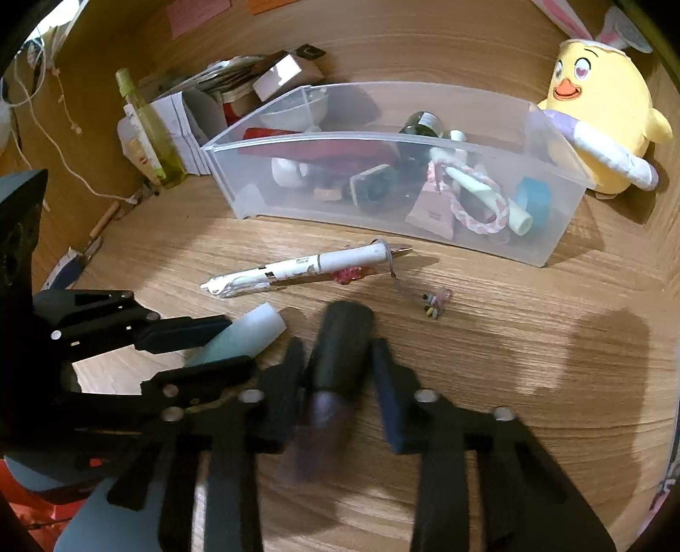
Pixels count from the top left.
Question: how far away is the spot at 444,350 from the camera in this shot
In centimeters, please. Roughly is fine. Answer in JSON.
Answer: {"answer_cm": 12}

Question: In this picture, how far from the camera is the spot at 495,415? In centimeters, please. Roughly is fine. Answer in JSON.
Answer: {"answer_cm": 7}

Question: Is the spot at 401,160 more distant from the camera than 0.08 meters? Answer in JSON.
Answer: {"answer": true}

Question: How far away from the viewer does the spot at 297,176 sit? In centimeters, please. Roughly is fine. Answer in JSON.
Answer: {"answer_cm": 16}

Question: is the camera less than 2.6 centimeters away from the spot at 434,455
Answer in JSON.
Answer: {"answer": false}

